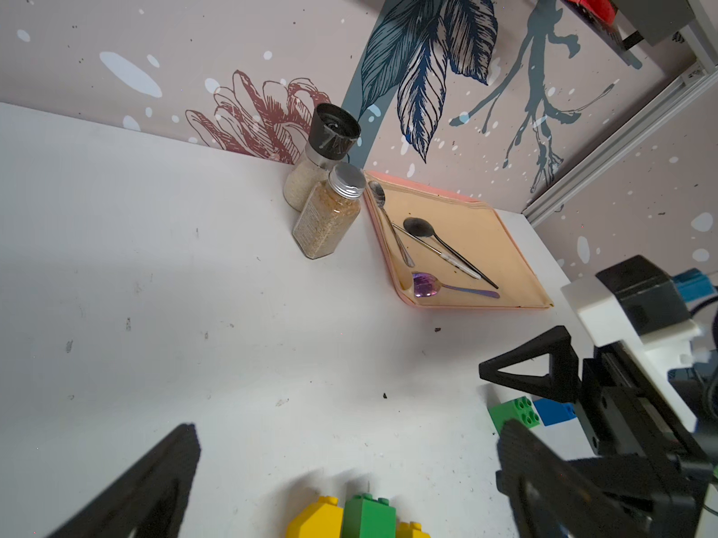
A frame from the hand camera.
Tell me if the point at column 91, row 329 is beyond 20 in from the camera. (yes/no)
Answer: No.
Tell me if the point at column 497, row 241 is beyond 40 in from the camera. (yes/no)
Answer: No.
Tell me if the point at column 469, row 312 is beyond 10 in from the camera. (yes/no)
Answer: Yes.
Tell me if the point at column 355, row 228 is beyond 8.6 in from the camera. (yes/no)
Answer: Yes.
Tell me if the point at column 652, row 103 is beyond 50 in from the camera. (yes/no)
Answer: No.
